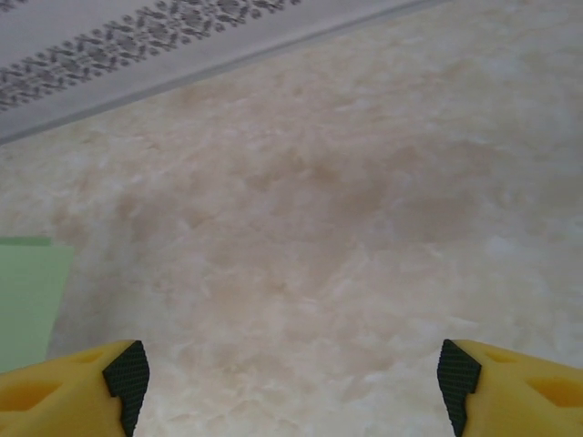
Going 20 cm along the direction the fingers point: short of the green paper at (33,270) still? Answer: No
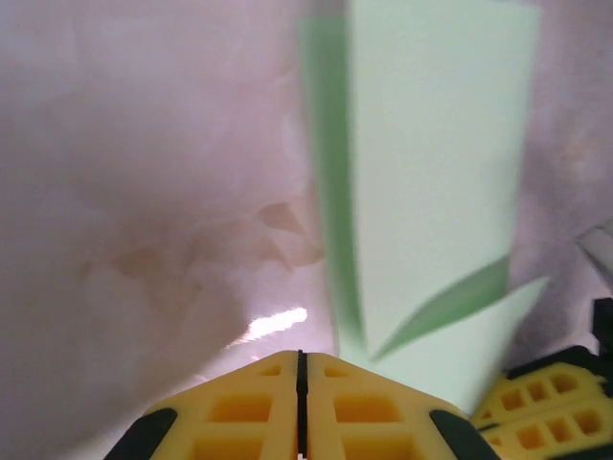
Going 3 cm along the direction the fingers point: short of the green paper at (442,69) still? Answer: Yes
